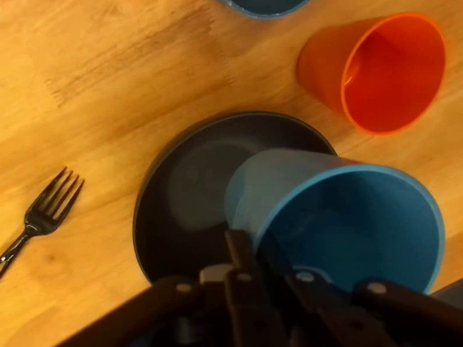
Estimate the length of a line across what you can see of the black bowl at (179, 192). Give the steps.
Real size ≈ 15.3 cm
Opposite edges: (138, 262), (286, 115)
Size in the image = √((286 − 138)² + (262 − 115)²) = 209 px
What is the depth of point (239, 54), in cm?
33.9
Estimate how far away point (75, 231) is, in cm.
37.7
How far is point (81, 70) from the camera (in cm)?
32.2
